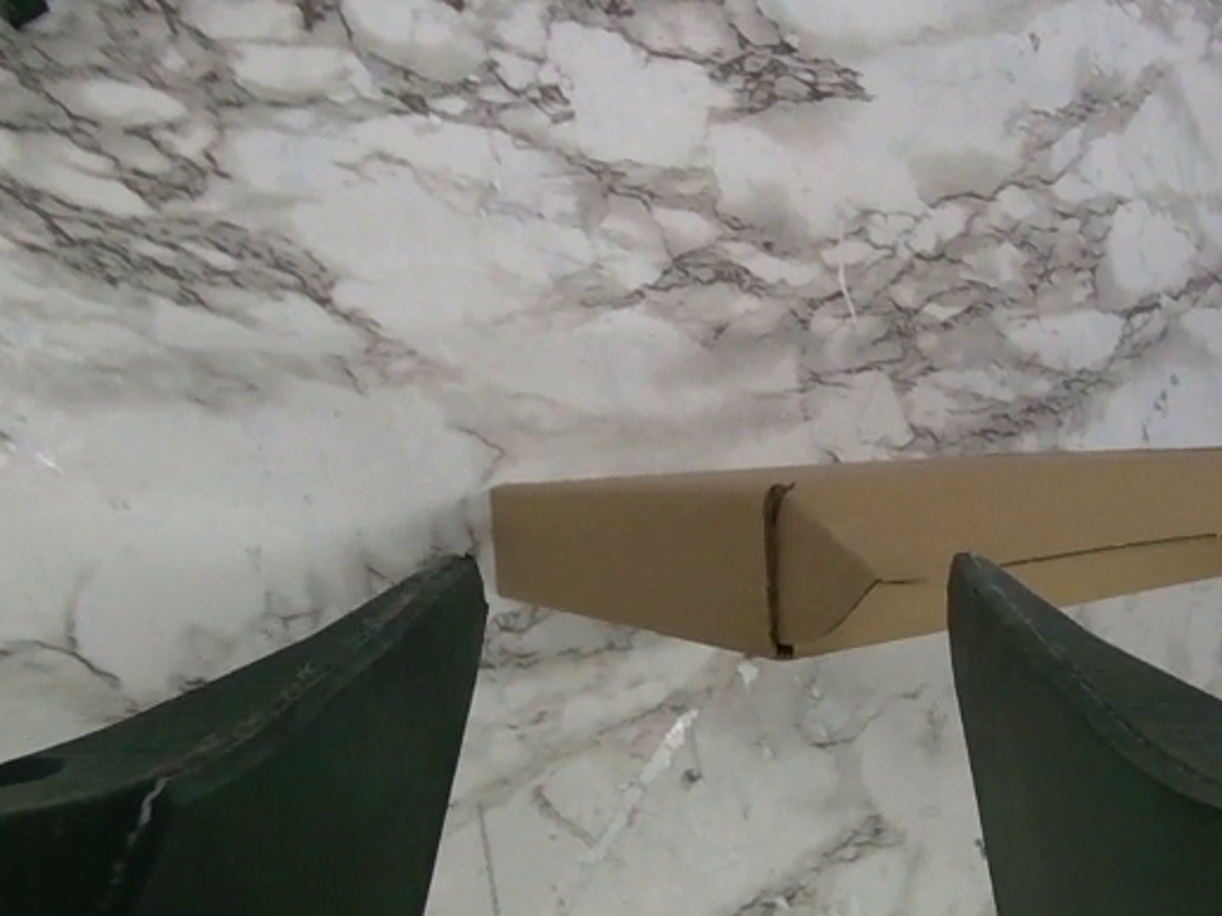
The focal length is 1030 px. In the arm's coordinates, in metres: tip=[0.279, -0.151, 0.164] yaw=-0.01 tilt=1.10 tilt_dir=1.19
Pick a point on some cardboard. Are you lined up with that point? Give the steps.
Cardboard: at (769, 563)
Spot straight below the gripper: (398, 569)
Offset right in the picture: about 0.025 m
Offset up in the picture: about 0.002 m
Picture right, in the arm's axes = (cos(yaw), sin(yaw)) = (cos(-0.01), sin(-0.01)) = (1.000, -0.010)
Picture up, in the arm's axes = (-sin(yaw), cos(yaw)) = (0.010, 1.000)
Move = offset right * picture right + offset up * picture up = 0.025 * (1.000, -0.010) + 0.002 * (0.010, 1.000) = (0.025, 0.002) m
Target = tip + move = (0.279, -0.151) + (0.025, 0.002) = (0.304, -0.149) m
Length of the move = sqrt(0.025^2 + 0.002^2) = 0.025 m
Lined up (within 0.02 m)? 0.025 >= 0.02, so no
